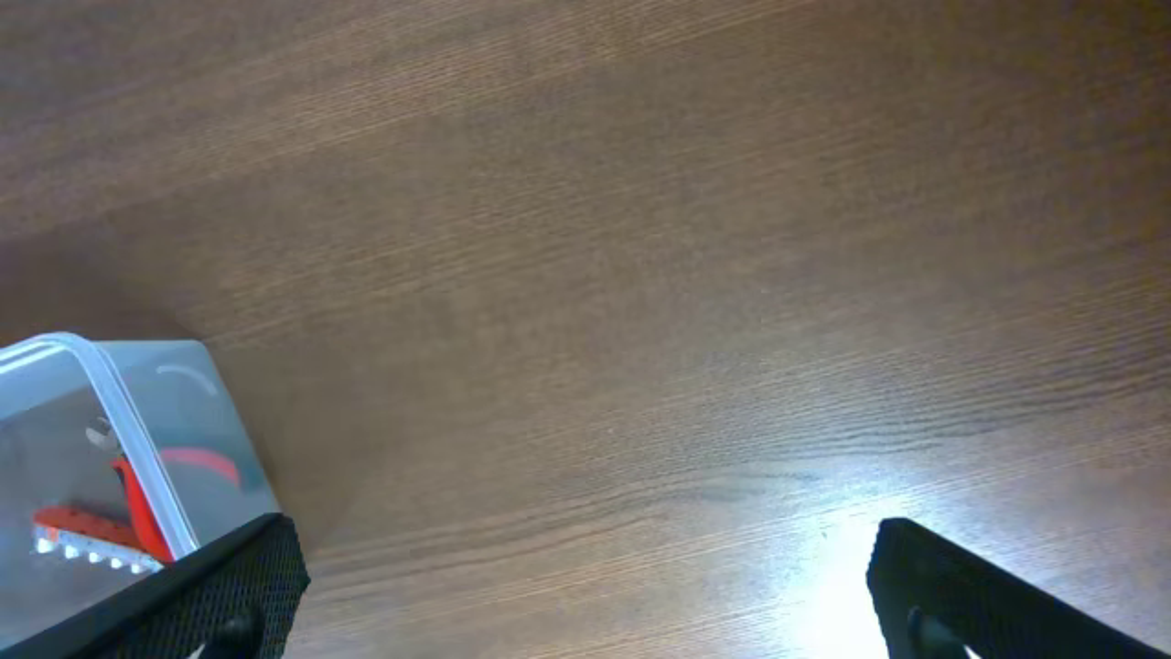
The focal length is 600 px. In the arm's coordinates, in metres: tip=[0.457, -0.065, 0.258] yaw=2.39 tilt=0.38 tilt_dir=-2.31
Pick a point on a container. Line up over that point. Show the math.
Container: at (132, 392)
Going straight down, the gripper lands at: (585, 363)
Gap right in the image ≈ -0.216 m
Gap up in the image ≈ -0.006 m
Image right, in the arm's axes = (cos(yaw), sin(yaw)) = (cos(2.39), sin(2.39)) = (-0.731, 0.683)
Image up, in the arm's axes = (-sin(yaw), cos(yaw)) = (-0.683, -0.731)
Move = gap right · image right + gap up · image up = -0.216 · (-0.731, 0.683) + (-0.006) · (-0.683, -0.731) = (0.162, -0.143) m
Goal = tip + move = (0.457, -0.065) + (0.162, -0.143) = (0.619, -0.208) m
Length of the move = √(0.162² + (-0.143)²) = 0.216 m
Lined up before the move (within 0.02 m)? 0.216 ≥ 0.02, so no
